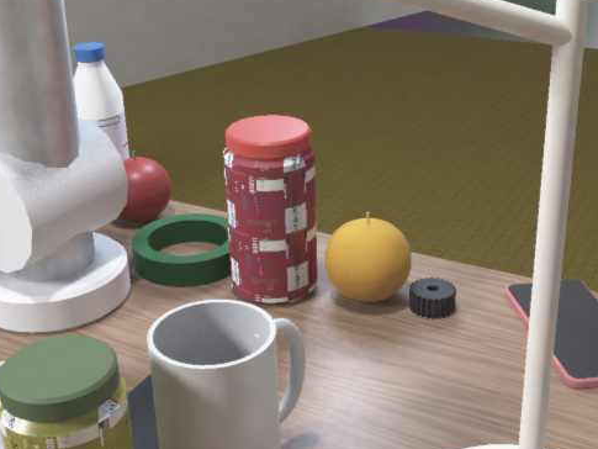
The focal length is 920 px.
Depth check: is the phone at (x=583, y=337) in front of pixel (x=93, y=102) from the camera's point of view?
Yep
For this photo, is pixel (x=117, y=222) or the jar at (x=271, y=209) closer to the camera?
Closer: the jar at (x=271, y=209)
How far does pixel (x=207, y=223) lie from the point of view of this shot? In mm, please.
It's about 889 mm away.
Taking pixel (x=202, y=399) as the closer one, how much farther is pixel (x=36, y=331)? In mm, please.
Pixel (x=36, y=331) sits 238 mm further back.
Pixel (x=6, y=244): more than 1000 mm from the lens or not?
Nope
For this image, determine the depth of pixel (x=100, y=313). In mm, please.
Roughly 768 mm from the viewpoint.
